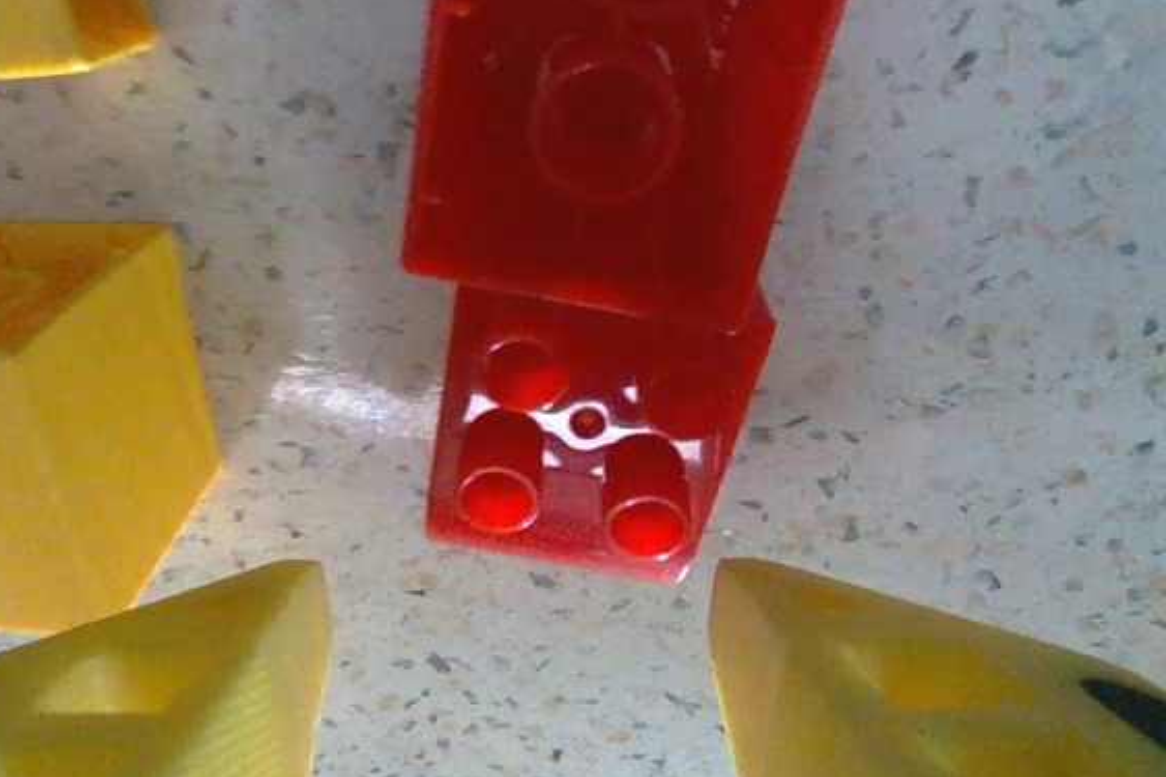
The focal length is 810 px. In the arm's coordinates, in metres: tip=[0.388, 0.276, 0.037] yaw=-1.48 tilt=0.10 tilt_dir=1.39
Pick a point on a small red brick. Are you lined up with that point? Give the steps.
Small red brick: pixel (597, 438)
Spot straight below the gripper: (521, 574)
Gap right in the image ~ 0.008 m
Gap up in the image ~ 0.021 m
Image right, in the arm's axes = (cos(yaw), sin(yaw)) = (cos(-1.48), sin(-1.48)) = (0.091, -0.996)
Image up, in the arm's axes = (-sin(yaw), cos(yaw)) = (0.996, 0.091)
Move = gap right * image right + gap up * image up = 0.008 * (0.091, -0.996) + 0.021 * (0.996, 0.091) = (0.022, -0.006) m
Goal = tip + move = (0.388, 0.276) + (0.022, -0.006) = (0.410, 0.270) m
Distance to move = sqrt(0.022**2 + (-0.006)**2) = 0.023 m
Lined up (within 0.02 m)? 0.023 >= 0.02, so no
